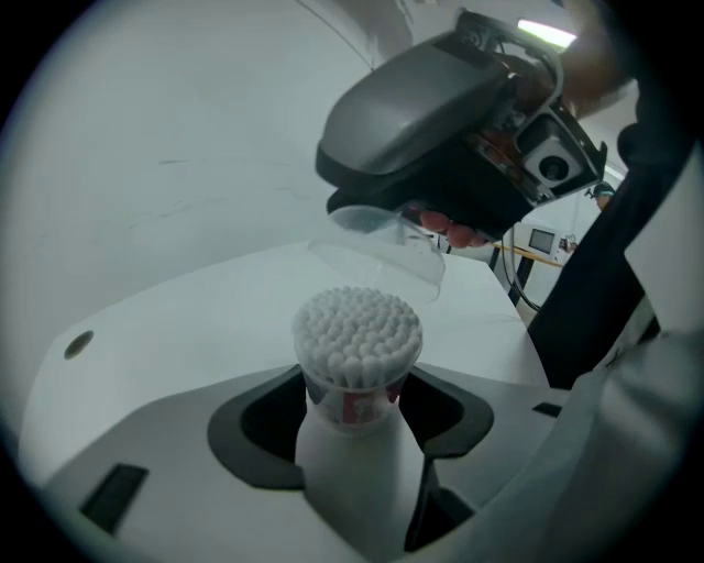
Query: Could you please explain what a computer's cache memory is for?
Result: Cache memory keeps frequently used data close to the processor so that it can be reached more quickly.
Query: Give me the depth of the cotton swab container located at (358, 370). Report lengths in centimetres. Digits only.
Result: 6.0
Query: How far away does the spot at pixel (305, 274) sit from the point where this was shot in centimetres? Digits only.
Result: 32.3
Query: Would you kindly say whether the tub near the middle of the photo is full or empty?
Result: The tub is full, with its contents packed closely together.
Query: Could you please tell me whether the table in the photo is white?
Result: Yes, the table is white.
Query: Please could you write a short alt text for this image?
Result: A wrist-camera view of a tub of cotton swabs in a gripper, with a clear lid held above it by another device.
